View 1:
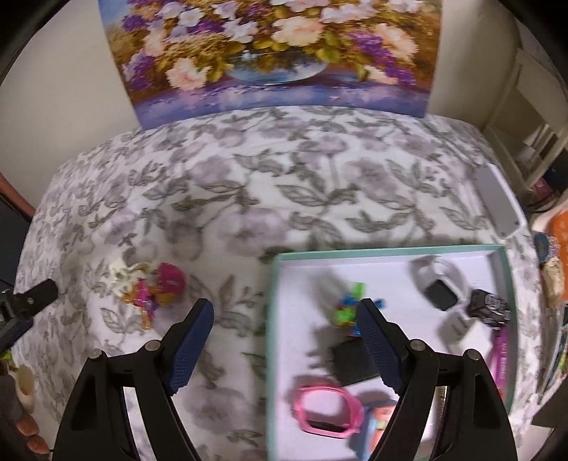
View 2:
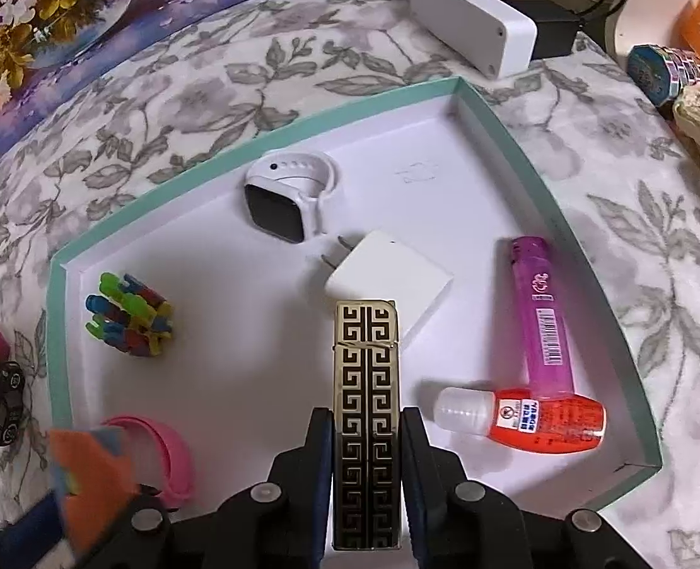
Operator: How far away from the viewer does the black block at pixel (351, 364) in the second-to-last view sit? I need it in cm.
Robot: About 15.0 cm from the camera.
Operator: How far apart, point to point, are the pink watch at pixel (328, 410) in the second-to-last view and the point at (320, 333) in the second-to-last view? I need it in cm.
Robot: approx 7.8 cm
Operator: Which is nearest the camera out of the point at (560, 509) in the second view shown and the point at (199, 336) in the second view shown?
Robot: The point at (560, 509) in the second view shown.
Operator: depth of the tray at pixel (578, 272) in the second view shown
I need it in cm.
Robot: About 15.7 cm from the camera.
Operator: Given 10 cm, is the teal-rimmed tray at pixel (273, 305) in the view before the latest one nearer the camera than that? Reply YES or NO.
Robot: NO
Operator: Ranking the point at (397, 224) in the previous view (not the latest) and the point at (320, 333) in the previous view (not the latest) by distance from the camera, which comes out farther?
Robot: The point at (397, 224) in the previous view (not the latest) is further.
